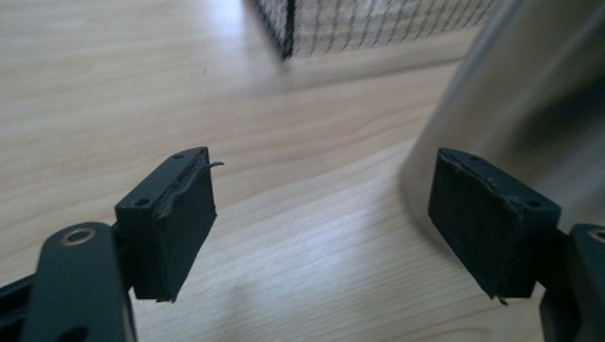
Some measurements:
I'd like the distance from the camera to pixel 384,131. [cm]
19.9 cm.
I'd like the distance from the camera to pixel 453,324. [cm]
13.4 cm.
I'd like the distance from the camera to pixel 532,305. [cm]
14.0 cm.
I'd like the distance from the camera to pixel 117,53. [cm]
22.8 cm.
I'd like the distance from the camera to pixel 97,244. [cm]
6.6 cm.
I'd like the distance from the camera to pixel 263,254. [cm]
14.8 cm.
